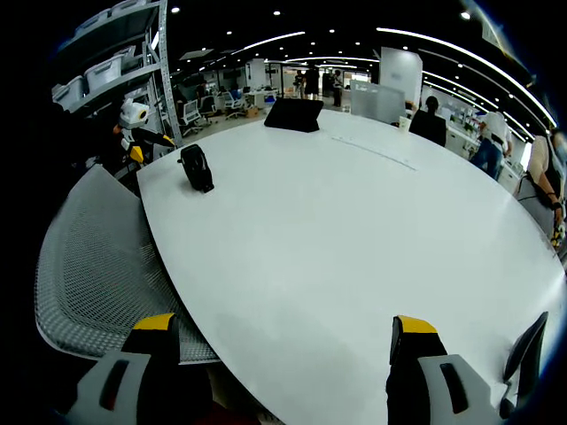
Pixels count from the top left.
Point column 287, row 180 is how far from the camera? roughly 13.7 inches
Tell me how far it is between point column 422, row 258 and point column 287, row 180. roughly 10.5 inches
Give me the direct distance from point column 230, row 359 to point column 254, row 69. roughly 239.9 inches
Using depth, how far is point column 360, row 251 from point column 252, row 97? roughly 185.2 inches
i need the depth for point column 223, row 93 roughly 141.9 inches
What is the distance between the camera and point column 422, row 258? roughly 8.2 inches
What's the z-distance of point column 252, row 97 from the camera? roughly 144.9 inches
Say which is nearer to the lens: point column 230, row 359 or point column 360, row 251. point column 230, row 359
